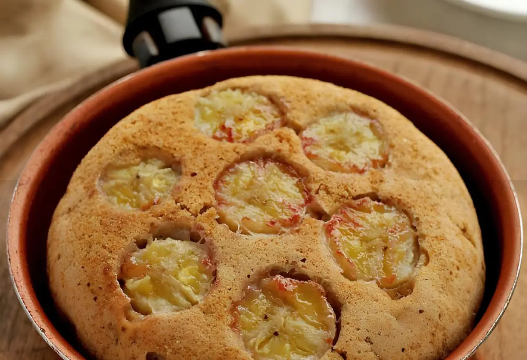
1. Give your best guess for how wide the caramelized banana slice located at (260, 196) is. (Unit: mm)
31
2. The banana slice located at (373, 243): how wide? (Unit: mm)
33
